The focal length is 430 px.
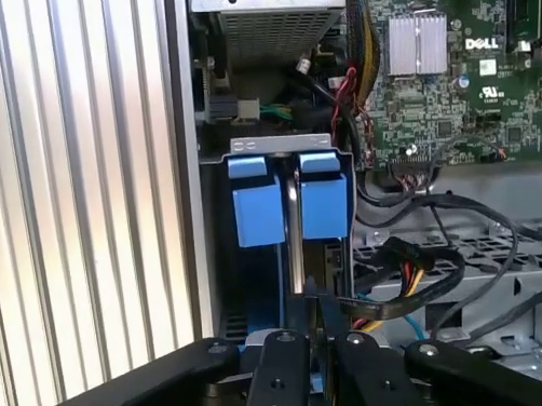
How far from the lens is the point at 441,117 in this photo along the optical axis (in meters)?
0.327

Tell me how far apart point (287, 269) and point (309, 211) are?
0.034 metres

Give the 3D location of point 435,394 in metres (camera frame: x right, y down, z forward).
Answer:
(0.038, 0.044, 0.098)

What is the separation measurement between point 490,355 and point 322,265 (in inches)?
5.62

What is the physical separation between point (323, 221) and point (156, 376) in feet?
0.371

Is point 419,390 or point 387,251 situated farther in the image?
point 387,251

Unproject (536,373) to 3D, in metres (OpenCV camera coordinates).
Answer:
(0.154, 0.098, 0.244)

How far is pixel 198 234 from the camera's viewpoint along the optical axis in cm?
17.8

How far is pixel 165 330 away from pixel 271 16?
287mm

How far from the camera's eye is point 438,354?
0.102m

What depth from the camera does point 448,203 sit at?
33.8 centimetres

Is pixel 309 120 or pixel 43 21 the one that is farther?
pixel 43 21

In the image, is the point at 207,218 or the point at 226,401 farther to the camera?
the point at 207,218

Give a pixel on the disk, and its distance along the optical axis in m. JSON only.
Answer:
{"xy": [259, 215], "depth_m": 0.191}

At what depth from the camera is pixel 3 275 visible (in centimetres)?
35.4

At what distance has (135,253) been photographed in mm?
359

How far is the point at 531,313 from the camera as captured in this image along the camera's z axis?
269 mm

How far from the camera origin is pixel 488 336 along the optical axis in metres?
0.271
